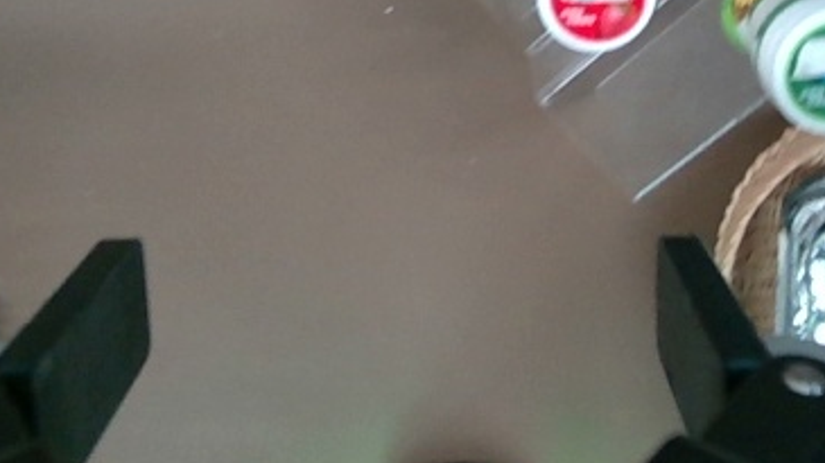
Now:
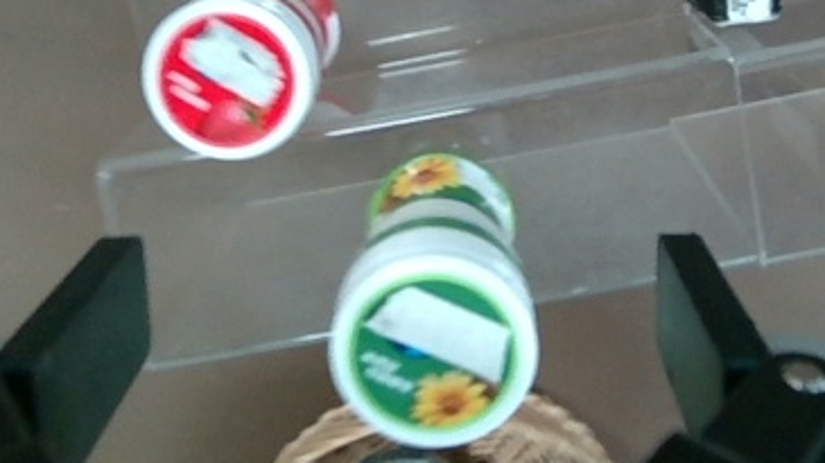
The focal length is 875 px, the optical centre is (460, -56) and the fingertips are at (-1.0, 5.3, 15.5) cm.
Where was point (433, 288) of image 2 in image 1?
[821, 34]
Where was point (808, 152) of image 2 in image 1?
out of view
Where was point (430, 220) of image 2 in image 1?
[786, 1]
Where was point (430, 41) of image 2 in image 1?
out of view
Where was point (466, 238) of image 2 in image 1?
out of view
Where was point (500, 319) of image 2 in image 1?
out of view
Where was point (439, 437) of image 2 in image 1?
out of view
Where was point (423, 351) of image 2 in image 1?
out of view
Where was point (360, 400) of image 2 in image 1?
[811, 121]
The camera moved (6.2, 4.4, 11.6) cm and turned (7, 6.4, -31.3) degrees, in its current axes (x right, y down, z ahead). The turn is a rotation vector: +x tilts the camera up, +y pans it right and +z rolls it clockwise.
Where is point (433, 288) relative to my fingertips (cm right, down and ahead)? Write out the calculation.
Match in image 1: (821, 34)
Lens distortion: small
Corrected for the turn = (821, 34) rotated by (-7, -6.4, 31.3) degrees = (599, 284)
Parallax in x = 599 - 433 = 166 px
Pixels from centre = 599 - 460 = 139 px
Depth = (focal length × move right - pixels from centre × move ahead) / parallax = (875 × 6.2 - 139 × 11.6) / 166 = (5425 - 1612.4) / 166 = 3812.6 / 166 = 23.0 cm
Right of the camera = (x - centre x) × depth / focal length = (433 - 460) × 23.0 / 875 = -0.7 cm
Down from the camera = (y - centre y) × depth / focal length = (288 - (-56)) × 23.0 / 875 = 9.0 cm
From the fingertips = (right, down, depth) - fingertips = (-0.7, 9.0, 23.0) - (-1.0, 5.3, 15.5) = (0.3, 3.7, 7.5) cm
Between the fingers? no
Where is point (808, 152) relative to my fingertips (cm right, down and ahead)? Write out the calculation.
Match in image 1: out of view, so can't triangulate
Estimated depth ≈ 30.6 cm
Right of the camera = (x - centre x) × depth / focal length = (808 - 460) × 30.6 / 875 = 12.2 cm
Down from the camera = (y - centre y) × depth / focal length = (152 - (-56)) × 30.6 / 875 = 7.3 cm
From the fingertips = (right, down, depth) - fingertips = (12.2, 7.3, 30.6) - (-1.0, 5.3, 15.5) = (13.2, 2.0, 15.1) cm
Between the fingers? no
